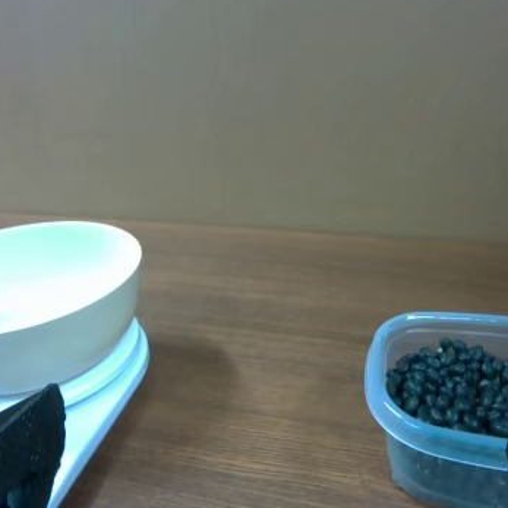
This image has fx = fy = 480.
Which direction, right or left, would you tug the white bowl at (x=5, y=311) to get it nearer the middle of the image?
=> right
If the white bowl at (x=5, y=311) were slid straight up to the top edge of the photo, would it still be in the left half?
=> yes
